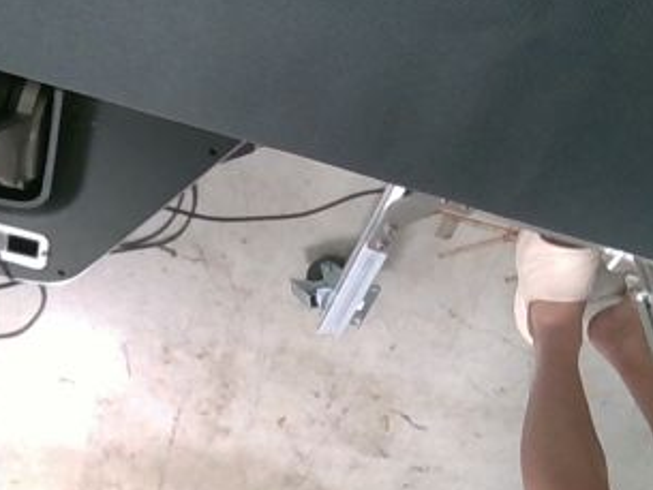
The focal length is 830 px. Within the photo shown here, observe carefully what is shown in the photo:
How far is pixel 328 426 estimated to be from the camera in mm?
1602

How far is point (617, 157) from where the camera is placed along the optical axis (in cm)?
23.4

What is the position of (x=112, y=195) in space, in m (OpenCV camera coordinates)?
(-0.223, -0.051, 0.851)

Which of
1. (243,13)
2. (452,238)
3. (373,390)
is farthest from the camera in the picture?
(373,390)

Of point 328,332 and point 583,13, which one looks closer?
point 583,13

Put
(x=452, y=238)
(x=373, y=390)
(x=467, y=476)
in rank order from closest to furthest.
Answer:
(x=452, y=238) < (x=373, y=390) < (x=467, y=476)

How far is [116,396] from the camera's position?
1548 millimetres

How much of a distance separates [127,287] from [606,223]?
3.963 feet

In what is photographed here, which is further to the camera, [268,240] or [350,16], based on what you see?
[268,240]

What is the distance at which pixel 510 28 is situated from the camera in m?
0.21

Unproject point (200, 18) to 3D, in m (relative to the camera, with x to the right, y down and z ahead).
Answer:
(-0.031, -0.055, 0.208)

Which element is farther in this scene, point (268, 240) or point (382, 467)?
point (382, 467)

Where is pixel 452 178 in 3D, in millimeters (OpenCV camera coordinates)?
(34, -18, 238)

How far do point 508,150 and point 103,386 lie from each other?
1413 millimetres

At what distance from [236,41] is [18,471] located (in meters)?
1.71

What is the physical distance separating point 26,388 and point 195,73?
4.793ft

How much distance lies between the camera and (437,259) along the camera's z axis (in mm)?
1345

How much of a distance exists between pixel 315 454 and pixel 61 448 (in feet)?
1.75

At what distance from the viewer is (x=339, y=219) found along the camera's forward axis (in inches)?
51.00

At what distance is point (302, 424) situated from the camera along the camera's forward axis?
5.240 feet

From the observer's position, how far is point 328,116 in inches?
8.89

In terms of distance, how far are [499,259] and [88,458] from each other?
3.074ft

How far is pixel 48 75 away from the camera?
0.712ft
